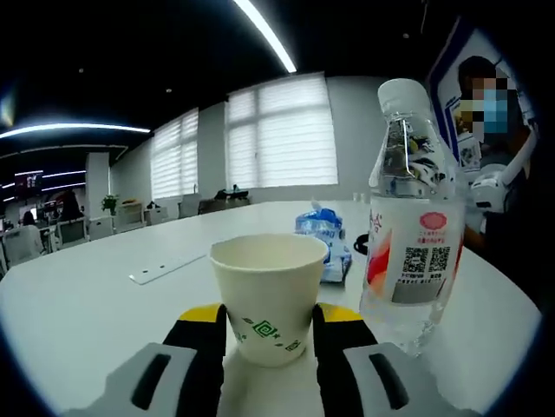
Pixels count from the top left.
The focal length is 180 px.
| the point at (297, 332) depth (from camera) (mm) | 90 |
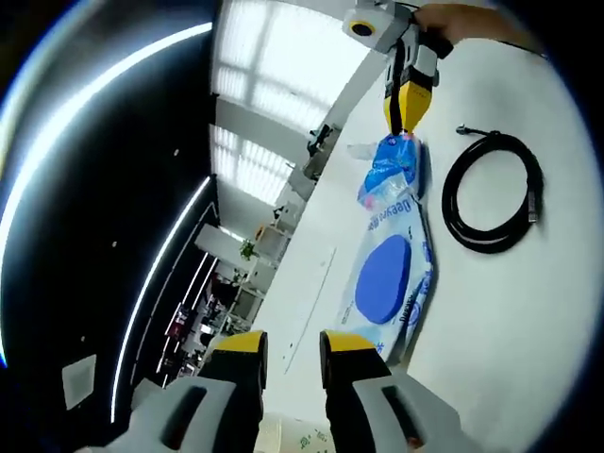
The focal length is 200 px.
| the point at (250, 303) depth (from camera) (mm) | 2620 |
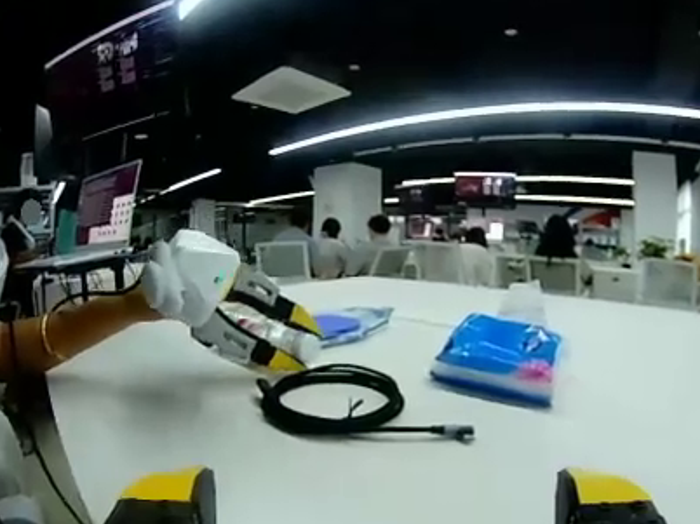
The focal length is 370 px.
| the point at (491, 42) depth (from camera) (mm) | 2687 |
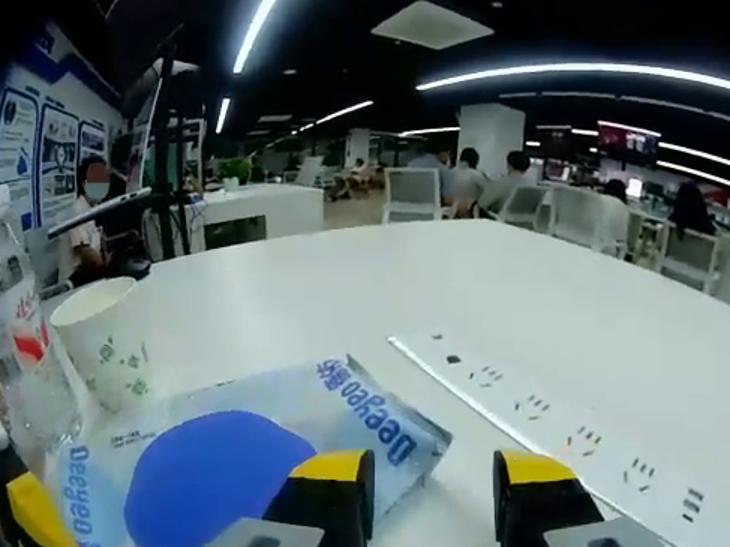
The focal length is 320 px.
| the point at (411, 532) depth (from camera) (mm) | 109 |
